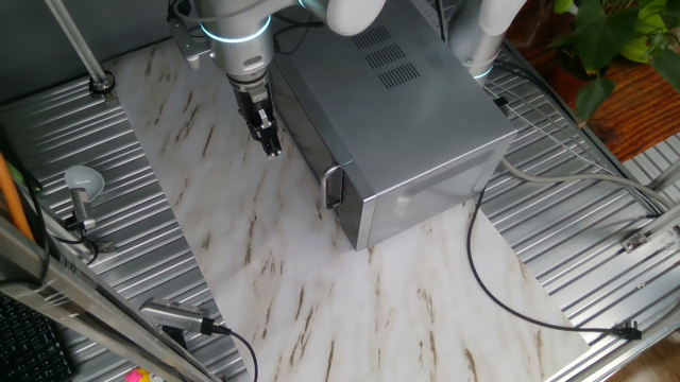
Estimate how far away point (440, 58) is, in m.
1.09
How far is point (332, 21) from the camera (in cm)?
63.1
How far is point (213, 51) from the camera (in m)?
0.71
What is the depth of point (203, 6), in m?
0.63
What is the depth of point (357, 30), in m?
0.66
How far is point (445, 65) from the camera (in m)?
1.08
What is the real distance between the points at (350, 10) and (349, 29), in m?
0.03
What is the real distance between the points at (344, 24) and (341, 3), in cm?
3.1
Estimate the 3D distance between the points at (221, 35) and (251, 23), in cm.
4.5
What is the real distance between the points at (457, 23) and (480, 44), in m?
0.06
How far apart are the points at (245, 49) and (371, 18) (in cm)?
18.3
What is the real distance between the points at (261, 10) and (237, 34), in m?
0.05
